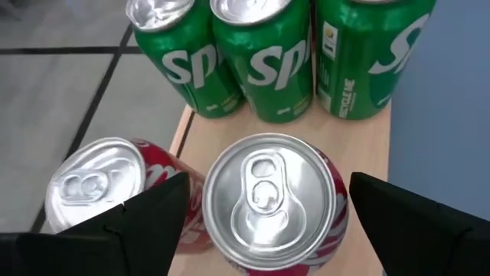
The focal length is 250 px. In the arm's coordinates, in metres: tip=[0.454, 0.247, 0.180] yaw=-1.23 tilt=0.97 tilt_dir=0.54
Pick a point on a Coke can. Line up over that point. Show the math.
Coke can: at (267, 200)
Going straight down, the gripper lands at: (270, 183)
Offset right in the image ≈ 0.002 m
Offset up in the image ≈ -0.013 m
Image right, in the arm's axes = (cos(yaw), sin(yaw)) = (cos(-1.23), sin(-1.23)) = (0.334, -0.942)
Image up, in the arm's axes = (-sin(yaw), cos(yaw)) = (0.942, 0.334)
Move = offset right × image right + offset up × image up = 0.002 × (0.334, -0.942) + (-0.013) × (0.942, 0.334) = (-0.012, -0.006) m
Target = tip + move = (0.454, 0.247) + (-0.012, -0.006) = (0.442, 0.241) m
Length of the move = √((-0.012)² + (-0.006)²) = 0.013 m
Lined up already (within 0.02 m)? 0.013 < 0.02, so yes
